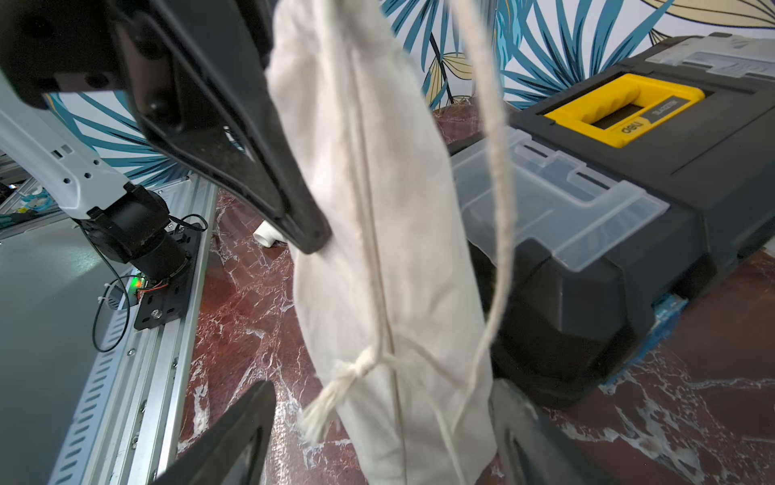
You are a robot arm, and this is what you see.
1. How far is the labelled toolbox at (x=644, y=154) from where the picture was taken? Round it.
8 in
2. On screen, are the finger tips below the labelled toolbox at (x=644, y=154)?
yes
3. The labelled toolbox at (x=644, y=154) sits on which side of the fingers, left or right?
right
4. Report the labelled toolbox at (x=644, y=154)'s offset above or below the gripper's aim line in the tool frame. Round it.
2 in up
